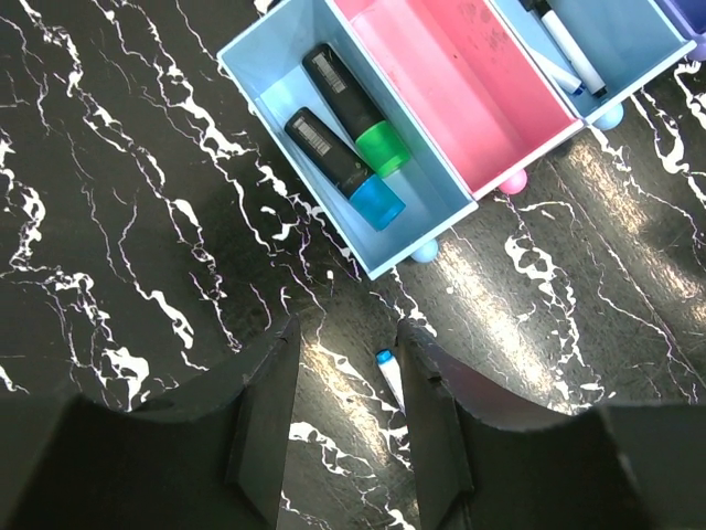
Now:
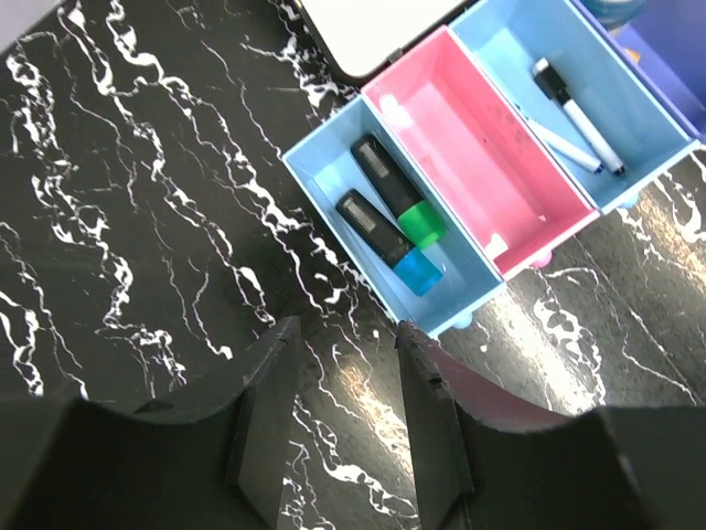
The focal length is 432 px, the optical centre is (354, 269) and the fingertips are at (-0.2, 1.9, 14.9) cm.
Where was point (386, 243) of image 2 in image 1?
[342, 169]
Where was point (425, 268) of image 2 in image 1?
[385, 198]
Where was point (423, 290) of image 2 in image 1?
[382, 224]
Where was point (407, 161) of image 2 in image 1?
[371, 71]
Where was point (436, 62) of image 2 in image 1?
out of view
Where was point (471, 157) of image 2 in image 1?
[440, 74]
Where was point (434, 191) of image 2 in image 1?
[403, 105]
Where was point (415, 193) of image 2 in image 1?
[375, 112]
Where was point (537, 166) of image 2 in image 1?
[514, 74]
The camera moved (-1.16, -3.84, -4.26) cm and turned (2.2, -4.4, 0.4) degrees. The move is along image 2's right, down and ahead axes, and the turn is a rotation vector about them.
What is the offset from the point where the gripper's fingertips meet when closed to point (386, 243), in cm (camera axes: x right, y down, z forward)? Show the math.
In image 1: (342, 169)
Lens distortion: small
Without the rotation = (342, 169) rotated by (-2.2, 4.4, -0.4) degrees = (375, 186)
Parallax in y = 186 − 243 = -57 px
Pixels from centre = 186 − 269 = -83 px
Depth = (focal length × move down − pixels from centre × move ahead) ÷ parallax = (432 × (-3.84) − (-83) × (-4.26)) ÷ (-57) = (-1658.88 − 353.58) ÷ (-57) = -2012.46 ÷ (-57) = 35.3 cm
Right of the camera = (x − centre x) × depth ÷ focal length = (386 − 354) × 35.3 ÷ 432 = 2.6 cm
Down from the camera = (y − centre y) × depth ÷ focal length = (243 − 269) × 35.3 ÷ 432 = -2.1 cm
Offset = (right, down, depth) − fingertips = (2.6, -2.1, 35.3) − (-0.2, 1.9, 14.9) = (2.8, -4.0, 20.4) cm
Between the fingers? no
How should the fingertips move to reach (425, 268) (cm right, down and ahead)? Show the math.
In image 1: (385, 198)
Lens distortion: small
Without the rotation = (385, 198) rotated by (-2.2, 4.4, -0.4) degrees = (418, 214)
Parallax in y = 214 − 268 = -54 px
Pixels from centre = 214 − 269 = -55 px
Depth = (focal length × move down − pixels from centre × move ahead) ÷ parallax = (432 × (-3.84) − (-55) × (-4.26)) ÷ (-54) = (-1658.88 − 234.3) ÷ (-54) = -1893.18 ÷ (-54) = 35.1 cm
Right of the camera = (x − centre x) × depth ÷ focal length = (425 − 354) × 35.1 ÷ 432 = 5.8 cm
Down from the camera = (y − centre y) × depth ÷ focal length = (268 − 269) × 35.1 ÷ 432 = -0.1 cm
Offset = (right, down, depth) − fingertips = (5.8, -0.1, 35.1) − (-0.2, 1.9, 14.9) = (6.0, -2.0, 20.2) cm
Between the fingers? no
